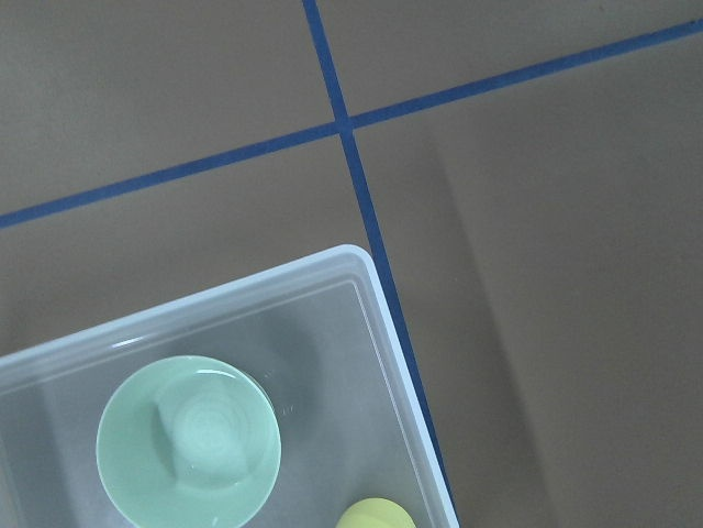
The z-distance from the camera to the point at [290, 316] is 37cm.
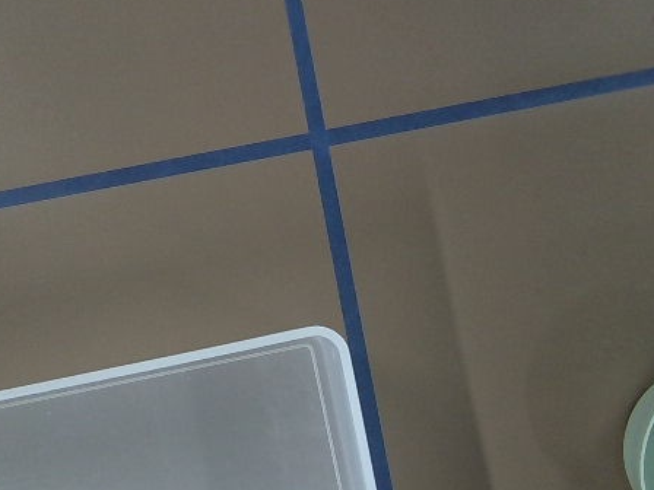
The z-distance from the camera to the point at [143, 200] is 40cm.
